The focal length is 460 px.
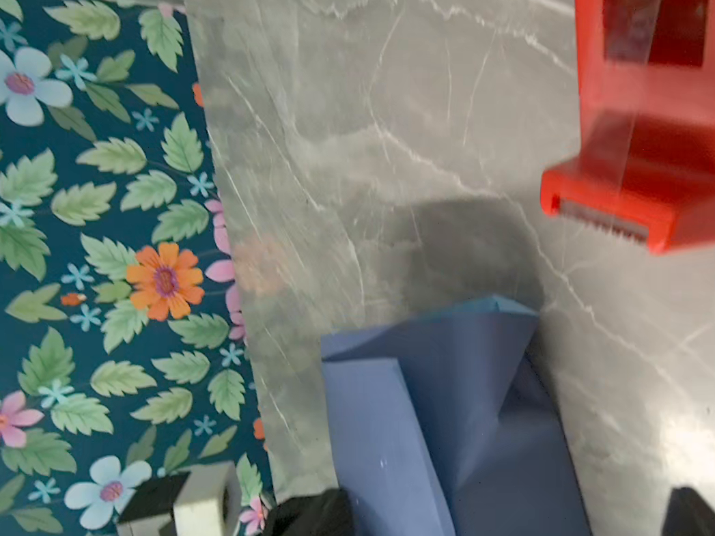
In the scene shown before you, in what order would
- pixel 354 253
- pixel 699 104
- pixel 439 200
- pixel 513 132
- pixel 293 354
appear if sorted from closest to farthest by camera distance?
1. pixel 699 104
2. pixel 513 132
3. pixel 439 200
4. pixel 354 253
5. pixel 293 354

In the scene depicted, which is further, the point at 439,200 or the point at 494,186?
the point at 439,200

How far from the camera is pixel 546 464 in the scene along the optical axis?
0.214 m

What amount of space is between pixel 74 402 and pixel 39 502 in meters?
0.117

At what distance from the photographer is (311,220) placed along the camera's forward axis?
0.468 m

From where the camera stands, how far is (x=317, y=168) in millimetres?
437

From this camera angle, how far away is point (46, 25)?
0.717 m

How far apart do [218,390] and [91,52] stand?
0.477 m

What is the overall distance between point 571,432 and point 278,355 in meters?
0.466

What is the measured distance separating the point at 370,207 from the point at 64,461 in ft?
2.006

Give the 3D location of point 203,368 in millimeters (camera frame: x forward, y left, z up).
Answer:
(820, 219, -143)

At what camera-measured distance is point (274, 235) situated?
1.870 ft

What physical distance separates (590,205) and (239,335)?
772 millimetres

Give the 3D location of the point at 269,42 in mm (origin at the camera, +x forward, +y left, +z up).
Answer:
(480, 79, 204)

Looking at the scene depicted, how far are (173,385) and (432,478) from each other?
67.6cm

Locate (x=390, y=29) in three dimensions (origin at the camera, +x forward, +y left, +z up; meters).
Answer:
(0.299, -0.022, 0.145)

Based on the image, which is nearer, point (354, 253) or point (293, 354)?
point (354, 253)

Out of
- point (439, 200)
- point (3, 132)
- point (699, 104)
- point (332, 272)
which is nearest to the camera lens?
point (699, 104)

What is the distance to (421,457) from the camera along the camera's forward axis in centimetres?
20.1

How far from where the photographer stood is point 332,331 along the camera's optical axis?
476 millimetres

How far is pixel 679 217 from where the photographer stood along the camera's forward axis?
0.307 ft

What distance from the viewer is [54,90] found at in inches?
28.64

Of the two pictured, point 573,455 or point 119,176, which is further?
point 119,176
